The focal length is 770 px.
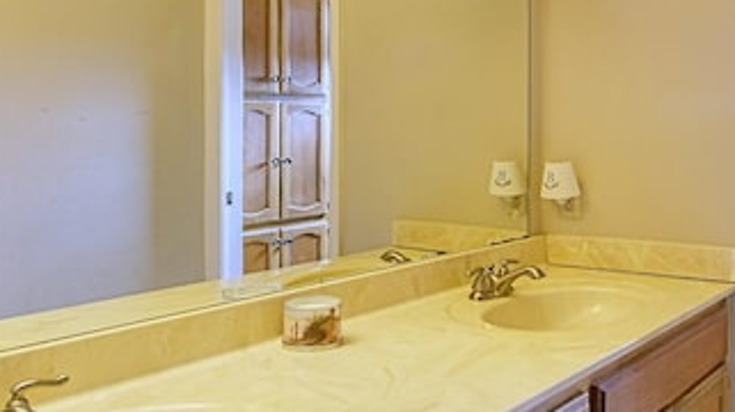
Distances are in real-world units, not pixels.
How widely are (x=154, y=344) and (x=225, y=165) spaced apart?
14.8 inches

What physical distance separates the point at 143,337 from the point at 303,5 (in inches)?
32.3

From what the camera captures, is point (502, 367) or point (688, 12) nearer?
point (502, 367)

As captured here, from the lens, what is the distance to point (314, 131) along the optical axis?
185 centimetres

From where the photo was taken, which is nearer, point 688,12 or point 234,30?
point 234,30

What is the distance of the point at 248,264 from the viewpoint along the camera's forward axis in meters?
1.67

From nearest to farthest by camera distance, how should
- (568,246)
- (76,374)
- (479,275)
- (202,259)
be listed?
(76,374), (202,259), (479,275), (568,246)

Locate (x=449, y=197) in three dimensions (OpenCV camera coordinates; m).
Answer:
(0.24, -0.02, 2.21)

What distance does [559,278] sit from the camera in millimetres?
2176

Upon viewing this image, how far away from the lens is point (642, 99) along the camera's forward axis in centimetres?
212

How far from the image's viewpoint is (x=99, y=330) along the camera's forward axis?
1.37 m

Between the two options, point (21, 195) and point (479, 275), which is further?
point (479, 275)

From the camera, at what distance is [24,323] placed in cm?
133

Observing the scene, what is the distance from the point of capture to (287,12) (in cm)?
177

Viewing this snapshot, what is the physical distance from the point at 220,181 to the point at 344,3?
58 centimetres

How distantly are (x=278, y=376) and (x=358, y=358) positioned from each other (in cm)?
16

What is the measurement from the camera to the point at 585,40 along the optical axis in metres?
2.23

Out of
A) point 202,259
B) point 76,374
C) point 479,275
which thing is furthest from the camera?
point 479,275

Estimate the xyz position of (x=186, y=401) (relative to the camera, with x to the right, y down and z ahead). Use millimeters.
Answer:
(-270, 297, 1284)

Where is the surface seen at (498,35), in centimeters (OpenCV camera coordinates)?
(39, -52, 225)

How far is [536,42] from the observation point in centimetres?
232

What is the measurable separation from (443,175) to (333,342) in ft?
2.49

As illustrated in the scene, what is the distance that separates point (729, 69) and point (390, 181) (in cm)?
97
